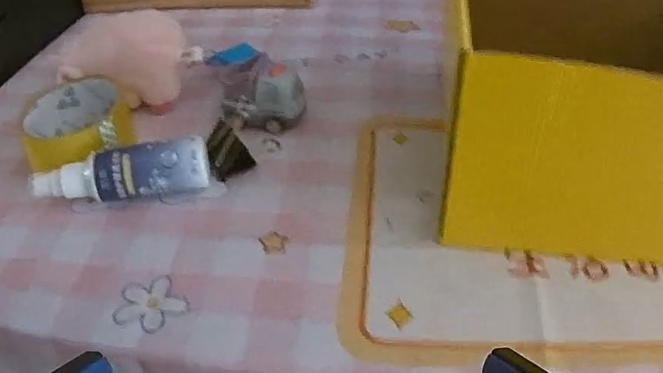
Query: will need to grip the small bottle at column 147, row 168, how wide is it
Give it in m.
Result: 0.03 m
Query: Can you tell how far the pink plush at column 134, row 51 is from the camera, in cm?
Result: 39 cm
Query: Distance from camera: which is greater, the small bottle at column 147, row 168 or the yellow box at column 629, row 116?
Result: The small bottle
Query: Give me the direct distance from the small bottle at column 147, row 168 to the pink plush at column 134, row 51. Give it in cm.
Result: 11 cm
